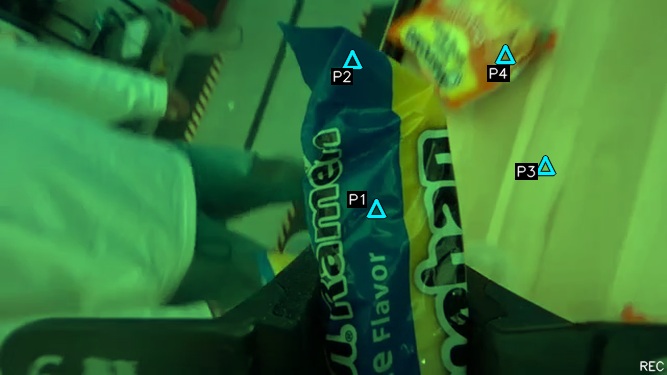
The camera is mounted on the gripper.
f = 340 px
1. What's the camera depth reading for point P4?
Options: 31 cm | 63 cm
31 cm
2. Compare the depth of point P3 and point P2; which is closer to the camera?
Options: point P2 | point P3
point P2
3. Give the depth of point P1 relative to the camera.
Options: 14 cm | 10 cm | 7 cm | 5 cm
7 cm
